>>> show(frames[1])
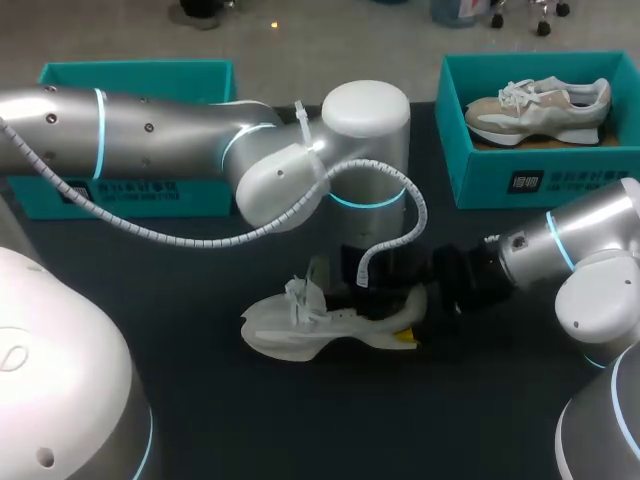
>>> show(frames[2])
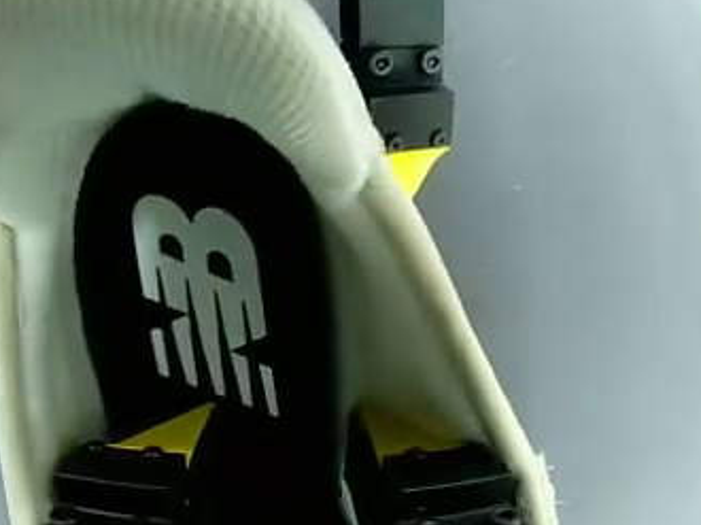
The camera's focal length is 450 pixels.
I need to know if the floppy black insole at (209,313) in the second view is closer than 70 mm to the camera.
nope

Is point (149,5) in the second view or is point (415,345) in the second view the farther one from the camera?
point (415,345) in the second view

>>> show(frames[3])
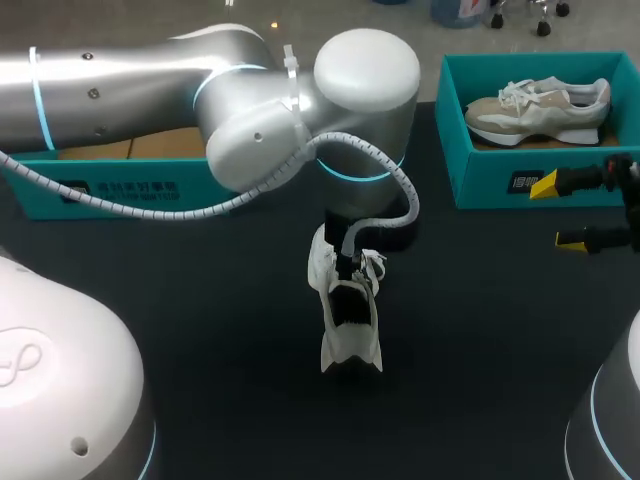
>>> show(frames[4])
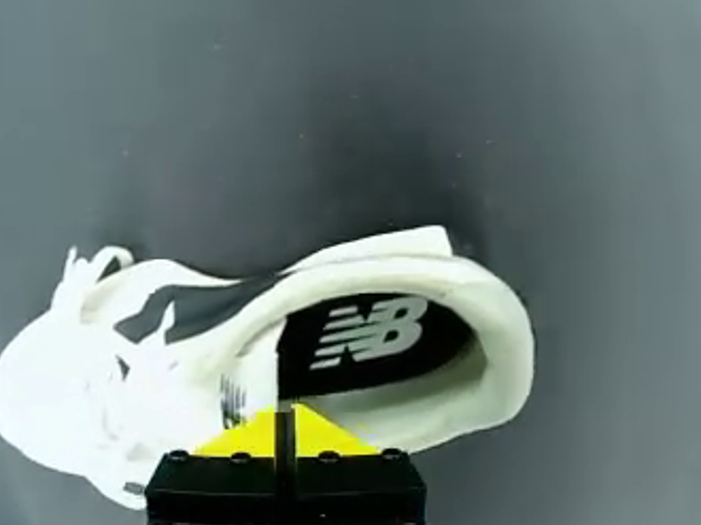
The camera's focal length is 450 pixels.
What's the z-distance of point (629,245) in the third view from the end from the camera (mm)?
185

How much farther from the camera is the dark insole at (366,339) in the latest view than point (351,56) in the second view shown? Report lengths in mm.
124

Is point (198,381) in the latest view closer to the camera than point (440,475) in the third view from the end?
nope

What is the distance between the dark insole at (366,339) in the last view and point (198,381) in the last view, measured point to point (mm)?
86

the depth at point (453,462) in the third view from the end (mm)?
78

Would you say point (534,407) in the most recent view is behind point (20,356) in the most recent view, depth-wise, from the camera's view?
yep

